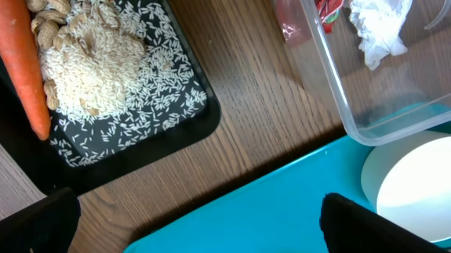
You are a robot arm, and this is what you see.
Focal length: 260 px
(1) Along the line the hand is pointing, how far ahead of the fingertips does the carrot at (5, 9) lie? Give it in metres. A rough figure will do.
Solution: ~0.14 metres
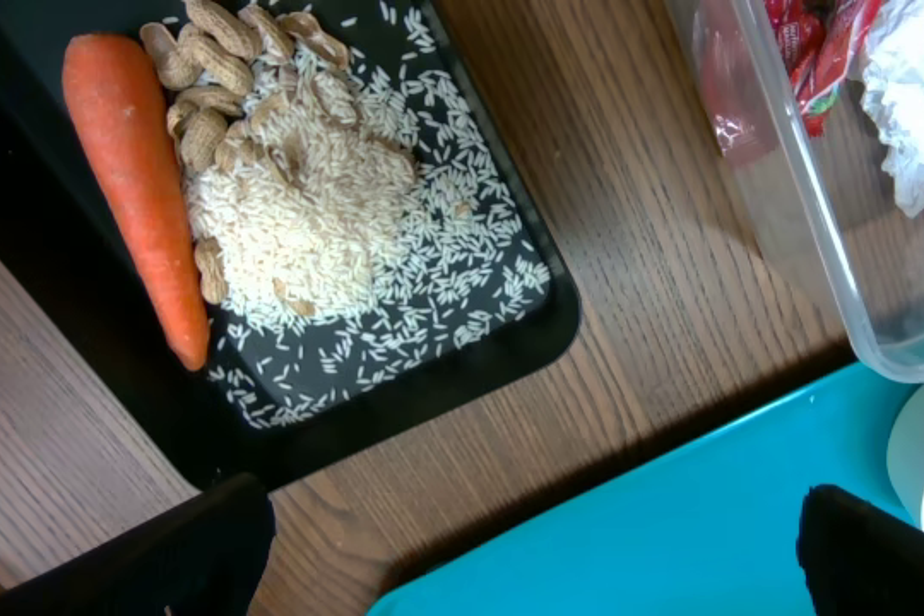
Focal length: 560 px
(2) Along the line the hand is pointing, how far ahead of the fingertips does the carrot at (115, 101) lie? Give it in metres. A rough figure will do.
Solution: ~0.14 metres
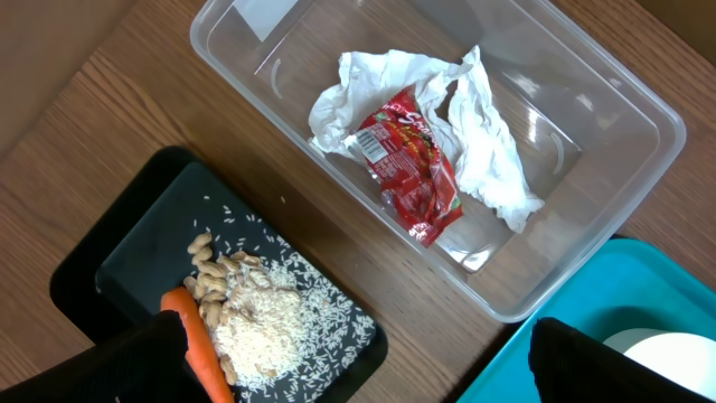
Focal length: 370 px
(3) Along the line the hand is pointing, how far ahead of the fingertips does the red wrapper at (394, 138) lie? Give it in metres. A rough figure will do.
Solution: ~0.22 metres
